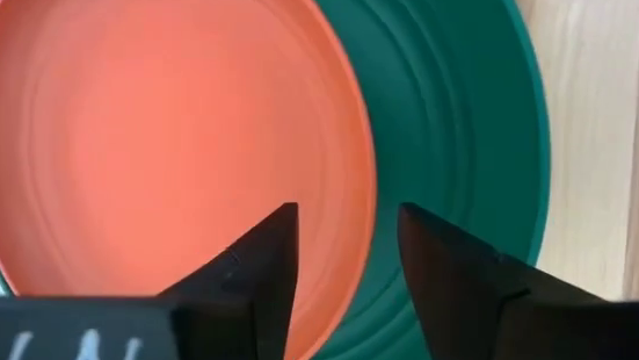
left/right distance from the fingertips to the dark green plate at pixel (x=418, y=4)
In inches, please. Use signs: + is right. 1.2
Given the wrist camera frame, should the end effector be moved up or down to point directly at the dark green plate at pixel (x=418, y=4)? up
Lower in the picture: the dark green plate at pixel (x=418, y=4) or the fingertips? the fingertips
